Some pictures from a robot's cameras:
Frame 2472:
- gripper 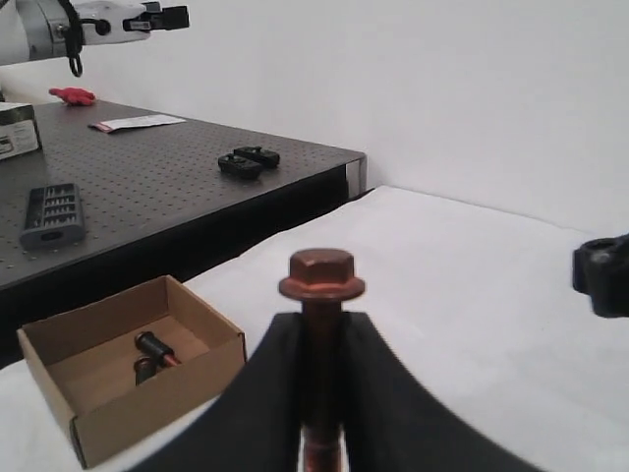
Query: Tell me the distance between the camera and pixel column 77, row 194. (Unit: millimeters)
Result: around 719 millimeters
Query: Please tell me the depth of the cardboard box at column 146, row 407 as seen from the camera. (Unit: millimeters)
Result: around 391 millimeters
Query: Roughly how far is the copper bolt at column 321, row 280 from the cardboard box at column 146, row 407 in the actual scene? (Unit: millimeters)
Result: around 341 millimeters
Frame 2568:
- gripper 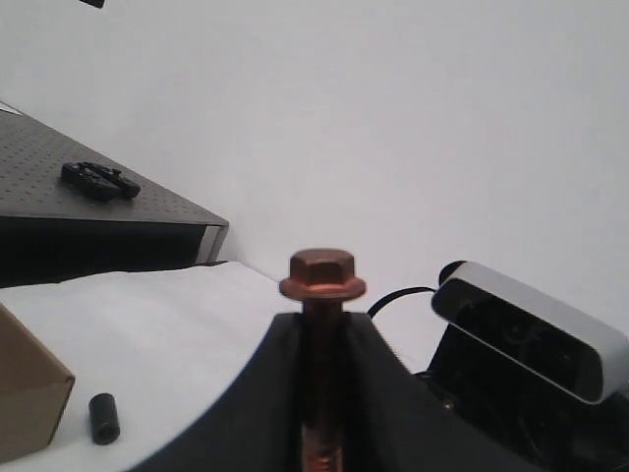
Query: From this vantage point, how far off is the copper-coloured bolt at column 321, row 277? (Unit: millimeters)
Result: around 111 millimeters
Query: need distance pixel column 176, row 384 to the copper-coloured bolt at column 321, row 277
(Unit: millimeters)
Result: around 375 millimeters
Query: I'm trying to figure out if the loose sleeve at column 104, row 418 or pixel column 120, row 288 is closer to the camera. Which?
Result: the loose sleeve at column 104, row 418
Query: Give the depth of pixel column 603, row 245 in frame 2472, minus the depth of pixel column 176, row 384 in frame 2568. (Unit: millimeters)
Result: -200 millimeters
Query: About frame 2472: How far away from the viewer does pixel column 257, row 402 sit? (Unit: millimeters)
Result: around 77 millimeters
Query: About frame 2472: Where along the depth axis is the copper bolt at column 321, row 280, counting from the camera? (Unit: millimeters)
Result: around 110 millimeters
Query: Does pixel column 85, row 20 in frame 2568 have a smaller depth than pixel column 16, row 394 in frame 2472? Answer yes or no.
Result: no
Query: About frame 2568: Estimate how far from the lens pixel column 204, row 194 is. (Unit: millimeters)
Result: around 928 millimeters
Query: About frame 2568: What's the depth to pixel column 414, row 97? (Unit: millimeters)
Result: around 773 millimeters
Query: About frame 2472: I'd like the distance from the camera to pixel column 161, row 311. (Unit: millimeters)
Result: around 545 millimeters
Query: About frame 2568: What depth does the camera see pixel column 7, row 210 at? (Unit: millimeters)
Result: around 510 millimeters
